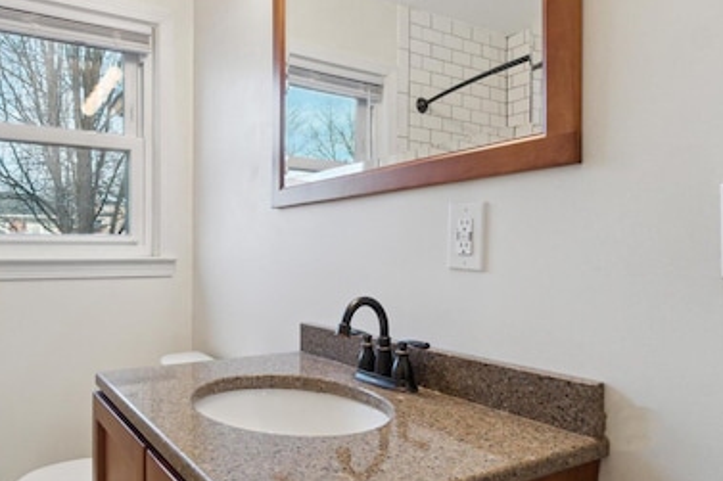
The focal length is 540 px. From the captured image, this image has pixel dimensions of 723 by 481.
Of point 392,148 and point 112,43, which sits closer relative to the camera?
point 392,148

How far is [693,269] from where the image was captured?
764mm

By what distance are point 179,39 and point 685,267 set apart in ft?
6.45

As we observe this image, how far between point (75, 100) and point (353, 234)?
136 centimetres

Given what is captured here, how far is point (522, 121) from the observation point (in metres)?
0.96

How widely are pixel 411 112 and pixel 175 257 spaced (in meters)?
1.27

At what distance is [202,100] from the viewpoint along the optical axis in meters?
2.04

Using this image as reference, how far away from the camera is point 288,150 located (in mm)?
1529

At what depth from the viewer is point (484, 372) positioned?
3.21 ft

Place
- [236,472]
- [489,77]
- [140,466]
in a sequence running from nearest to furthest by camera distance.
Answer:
[236,472] < [140,466] < [489,77]

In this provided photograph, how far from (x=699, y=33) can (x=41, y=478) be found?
1.86 m

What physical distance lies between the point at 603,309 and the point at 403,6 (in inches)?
30.1

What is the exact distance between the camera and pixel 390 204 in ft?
3.95

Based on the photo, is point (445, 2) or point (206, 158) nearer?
point (445, 2)

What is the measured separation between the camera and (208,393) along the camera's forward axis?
1041mm

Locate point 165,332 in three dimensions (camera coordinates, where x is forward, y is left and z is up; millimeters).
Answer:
(2048, 792, -371)

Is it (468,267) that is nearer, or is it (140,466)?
(140,466)

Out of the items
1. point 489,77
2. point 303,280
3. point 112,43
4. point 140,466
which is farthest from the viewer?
point 112,43

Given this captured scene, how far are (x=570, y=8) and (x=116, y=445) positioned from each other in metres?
1.09

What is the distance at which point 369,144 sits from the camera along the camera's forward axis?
1.28 m

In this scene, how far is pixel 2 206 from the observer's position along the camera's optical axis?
1.76 m

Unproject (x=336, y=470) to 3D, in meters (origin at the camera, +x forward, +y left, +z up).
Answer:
(0.66, 0.03, -0.29)

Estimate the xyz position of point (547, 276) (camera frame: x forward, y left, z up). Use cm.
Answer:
(92, -29, -6)
